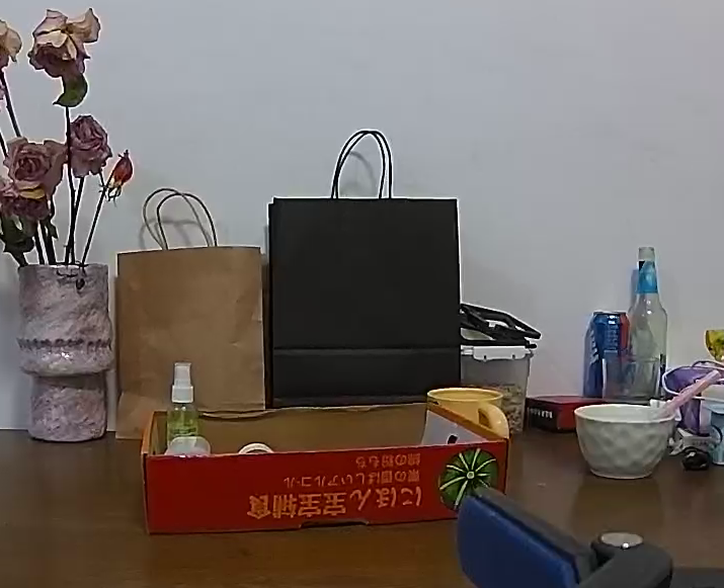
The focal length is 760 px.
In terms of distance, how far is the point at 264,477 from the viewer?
0.624m

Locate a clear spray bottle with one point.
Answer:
(181, 406)

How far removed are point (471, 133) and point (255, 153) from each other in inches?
13.07

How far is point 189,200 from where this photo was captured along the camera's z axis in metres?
1.079

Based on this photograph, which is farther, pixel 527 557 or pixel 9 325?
pixel 9 325

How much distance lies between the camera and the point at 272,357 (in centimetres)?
99.5

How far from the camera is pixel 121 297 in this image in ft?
3.387

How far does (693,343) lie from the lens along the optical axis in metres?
1.210

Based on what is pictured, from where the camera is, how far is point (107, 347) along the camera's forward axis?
3.235 feet

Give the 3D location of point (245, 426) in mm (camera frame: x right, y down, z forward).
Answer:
(-131, 151, 847)

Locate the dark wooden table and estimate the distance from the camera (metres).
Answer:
(60,546), 0.562 metres

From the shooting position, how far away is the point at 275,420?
2.804 feet

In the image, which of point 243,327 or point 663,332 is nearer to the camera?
point 243,327

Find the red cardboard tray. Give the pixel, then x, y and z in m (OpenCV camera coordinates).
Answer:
(324, 495), at (-0.029, 0.173, 0.638)

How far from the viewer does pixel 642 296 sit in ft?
3.778

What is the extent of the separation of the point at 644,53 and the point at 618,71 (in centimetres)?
6.9

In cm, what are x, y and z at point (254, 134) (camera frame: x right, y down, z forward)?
(-15.4, -23.6, 109.3)

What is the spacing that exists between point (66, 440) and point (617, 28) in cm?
108.2

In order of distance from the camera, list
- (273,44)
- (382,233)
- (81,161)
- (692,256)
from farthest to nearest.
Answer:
1. (692,256)
2. (273,44)
3. (382,233)
4. (81,161)

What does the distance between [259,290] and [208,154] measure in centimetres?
22.5

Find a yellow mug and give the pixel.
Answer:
[467,414]
